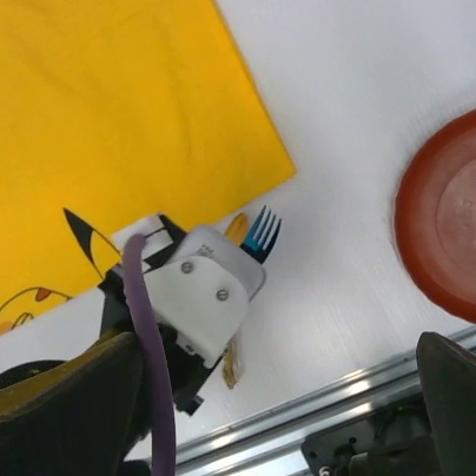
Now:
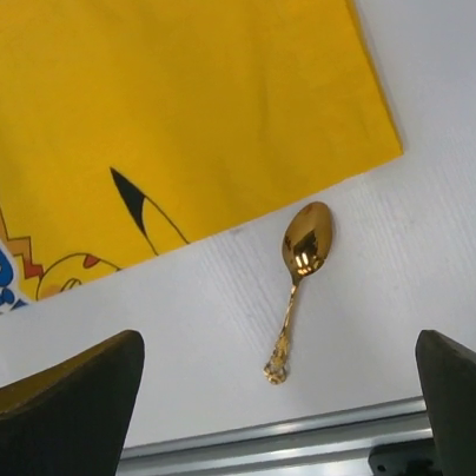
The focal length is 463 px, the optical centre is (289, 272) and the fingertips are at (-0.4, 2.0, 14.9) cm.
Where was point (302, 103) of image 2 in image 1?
[217, 141]
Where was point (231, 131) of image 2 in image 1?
[163, 168]
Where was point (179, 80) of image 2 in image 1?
[121, 134]
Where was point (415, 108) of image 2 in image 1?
[300, 139]
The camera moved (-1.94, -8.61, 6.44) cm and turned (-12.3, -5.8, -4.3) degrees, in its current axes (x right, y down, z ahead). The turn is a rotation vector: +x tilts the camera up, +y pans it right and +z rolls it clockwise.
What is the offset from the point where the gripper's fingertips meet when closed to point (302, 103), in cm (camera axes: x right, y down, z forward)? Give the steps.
Match in image 1: (217, 141)
Lens distortion: small
With the camera's turn undone = (217, 141) rotated by (12.3, 5.8, 4.3) degrees = (275, 23)
Disparity in y = 23 − 103 = -80 px
Pixels from centre = 23 − 272 = -249 px
Depth = (focal length × move down − pixels from centre × move ahead) / disparity = (463 × (-8.61) − (-249) × 6.44) / (-80) = (-3986.43 − (-1603.56)) / (-80) = -2382.87 / (-80) = 29.8 cm
Right of the camera = (x − centre x) × depth / focal length = (302 − 289) × 29.8 / 463 = 0.8 cm
Down from the camera = (y − centre y) × depth / focal length = (103 − 272) × 29.8 / 463 = -10.9 cm
From the fingertips = (right, down, depth) − fingertips = (0.8, -10.9, 29.8) − (-0.4, 2.0, 14.9) = (1.2, -12.9, 14.9) cm
Is that point where the fingertips would close? no
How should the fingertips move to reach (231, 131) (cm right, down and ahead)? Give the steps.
Match in image 1: (163, 168)
Lens distortion: small
With the camera's turn undone = (163, 168) rotated by (12.3, 5.8, 4.3) degrees = (217, 52)
Disparity in y = 52 − 131 = -79 px
Pixels from centre = 52 − 272 = -220 px
Depth = (focal length × move down − pixels from centre × move ahead) / disparity = (463 × (-8.61) − (-220) × 6.44) / (-79) = (-3986.43 − (-1416.8)) / (-79) = -2569.63 / (-79) = 32.5 cm
Right of the camera = (x − centre x) × depth / focal length = (231 − 289) × 32.5 / 463 = -4.1 cm
Down from the camera = (y − centre y) × depth / focal length = (131 − 272) × 32.5 / 463 = -9.9 cm
From the fingertips = (right, down, depth) − fingertips = (-4.1, -9.9, 32.5) − (-0.4, 2.0, 14.9) = (-3.7, -11.9, 17.6) cm
Is that point where the fingertips would close? no
